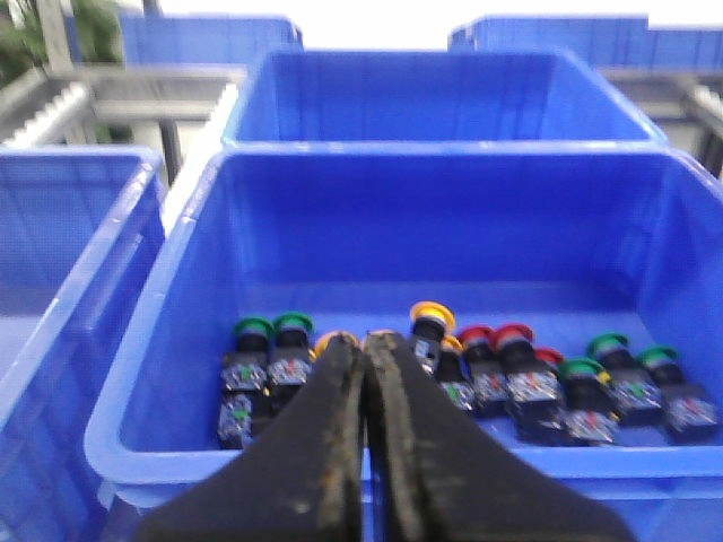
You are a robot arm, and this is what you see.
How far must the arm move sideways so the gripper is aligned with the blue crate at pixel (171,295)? 4.5 inches to the left
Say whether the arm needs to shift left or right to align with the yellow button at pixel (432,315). right
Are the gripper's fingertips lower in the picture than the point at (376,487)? no
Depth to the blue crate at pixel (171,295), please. around 13.5 inches
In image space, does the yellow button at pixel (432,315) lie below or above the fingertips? above
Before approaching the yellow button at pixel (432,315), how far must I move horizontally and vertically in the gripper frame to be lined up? 2.5 inches to the right and 5.7 inches down
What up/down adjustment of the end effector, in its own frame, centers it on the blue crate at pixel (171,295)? 3.0 inches down
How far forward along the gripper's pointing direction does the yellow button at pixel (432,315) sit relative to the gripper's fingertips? around 12.5 inches
